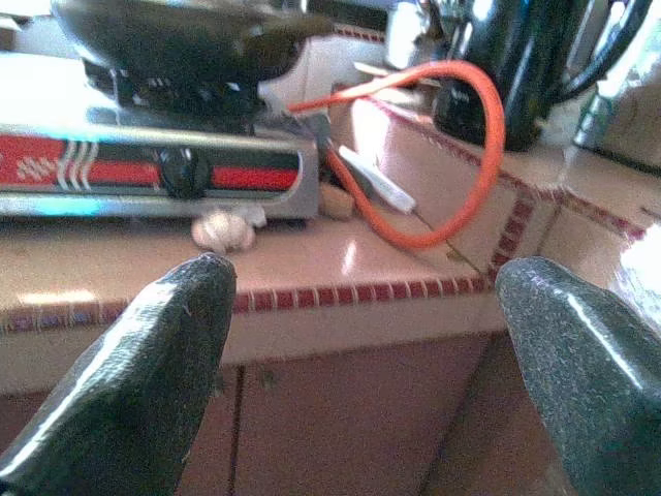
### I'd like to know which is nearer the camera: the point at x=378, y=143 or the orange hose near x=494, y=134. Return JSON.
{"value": "orange hose near x=494, y=134"}

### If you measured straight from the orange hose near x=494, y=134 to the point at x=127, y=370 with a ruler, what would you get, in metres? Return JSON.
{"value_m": 0.404}

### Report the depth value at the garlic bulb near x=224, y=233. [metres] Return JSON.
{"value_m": 0.390}

